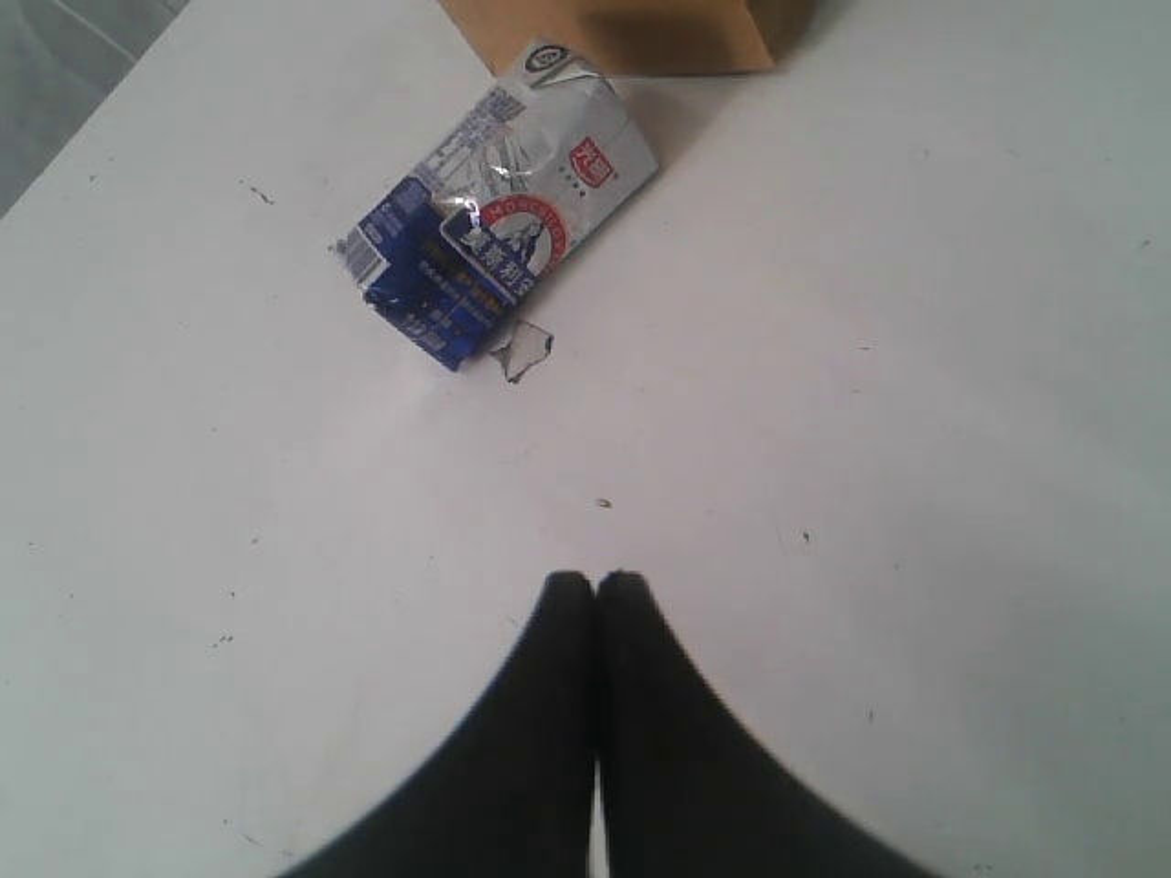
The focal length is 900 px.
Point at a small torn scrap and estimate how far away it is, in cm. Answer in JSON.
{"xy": [531, 346], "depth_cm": 29.9}
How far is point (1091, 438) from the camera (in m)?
0.197
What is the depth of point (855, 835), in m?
0.064
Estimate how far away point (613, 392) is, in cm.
27.2
